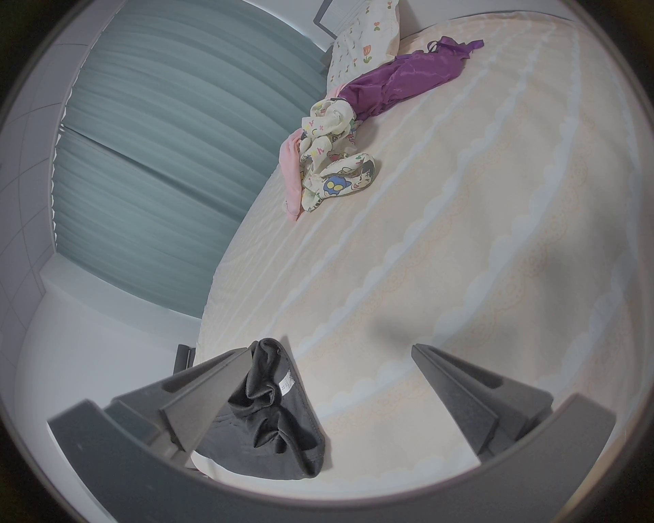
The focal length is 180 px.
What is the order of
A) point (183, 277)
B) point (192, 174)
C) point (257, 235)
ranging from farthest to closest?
point (183, 277) → point (192, 174) → point (257, 235)

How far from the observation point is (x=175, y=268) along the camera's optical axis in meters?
1.611

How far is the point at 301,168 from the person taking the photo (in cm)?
29.7

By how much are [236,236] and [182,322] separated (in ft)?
6.156

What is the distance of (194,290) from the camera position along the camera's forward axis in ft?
6.146

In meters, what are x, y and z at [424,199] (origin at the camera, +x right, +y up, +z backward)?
(0.094, 0.060, -0.150)

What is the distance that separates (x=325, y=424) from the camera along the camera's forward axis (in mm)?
131

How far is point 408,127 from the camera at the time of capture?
207mm

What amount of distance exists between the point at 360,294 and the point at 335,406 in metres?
0.110

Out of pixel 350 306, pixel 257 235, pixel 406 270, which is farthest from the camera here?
pixel 257 235

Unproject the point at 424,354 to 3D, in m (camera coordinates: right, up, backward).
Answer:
(0.048, -0.045, -0.074)

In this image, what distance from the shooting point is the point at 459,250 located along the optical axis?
0.111 m

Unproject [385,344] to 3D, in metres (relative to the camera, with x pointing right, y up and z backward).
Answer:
(0.047, -0.066, -0.129)

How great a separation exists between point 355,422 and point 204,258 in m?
2.068

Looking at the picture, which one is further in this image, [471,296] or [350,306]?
[350,306]

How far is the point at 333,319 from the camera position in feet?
0.598

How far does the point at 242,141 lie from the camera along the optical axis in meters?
1.164

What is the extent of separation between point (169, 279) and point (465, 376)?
2491mm

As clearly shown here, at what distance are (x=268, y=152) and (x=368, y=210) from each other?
4.823ft

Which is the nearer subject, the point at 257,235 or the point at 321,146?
the point at 321,146

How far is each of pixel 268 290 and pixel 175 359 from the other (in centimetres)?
246.9

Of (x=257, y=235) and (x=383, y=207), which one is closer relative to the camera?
(x=383, y=207)

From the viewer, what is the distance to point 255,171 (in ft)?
4.420
